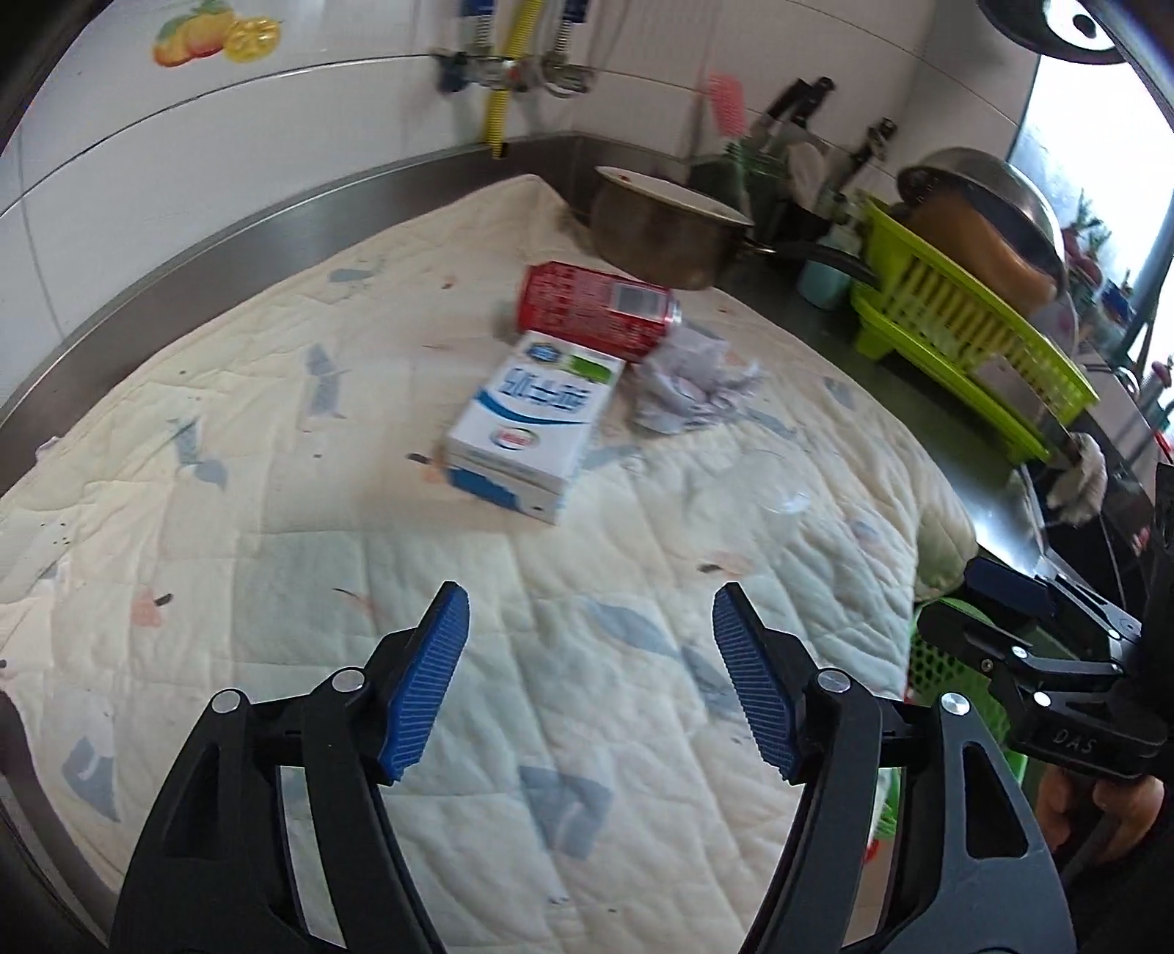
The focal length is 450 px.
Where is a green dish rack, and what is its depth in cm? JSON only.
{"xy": [931, 312], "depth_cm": 39.8}
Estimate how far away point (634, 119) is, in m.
0.47
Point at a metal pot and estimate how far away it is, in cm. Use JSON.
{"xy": [658, 230], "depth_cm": 40.3}
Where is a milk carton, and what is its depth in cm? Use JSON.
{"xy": [515, 448], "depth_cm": 21.4}
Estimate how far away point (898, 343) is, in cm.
44.4
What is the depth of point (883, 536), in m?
0.28
